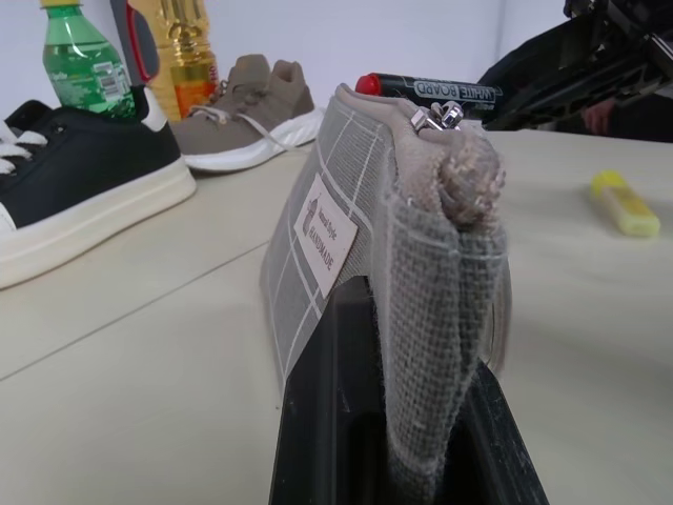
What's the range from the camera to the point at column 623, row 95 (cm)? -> 20.9 centimeters
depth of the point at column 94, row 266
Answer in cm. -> 30.9 centimeters
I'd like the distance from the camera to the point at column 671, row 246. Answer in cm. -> 29.5 centimeters
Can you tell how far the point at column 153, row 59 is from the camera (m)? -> 0.516 meters
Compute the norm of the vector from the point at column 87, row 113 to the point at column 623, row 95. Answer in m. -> 0.372 meters
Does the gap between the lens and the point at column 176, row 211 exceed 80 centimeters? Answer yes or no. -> no
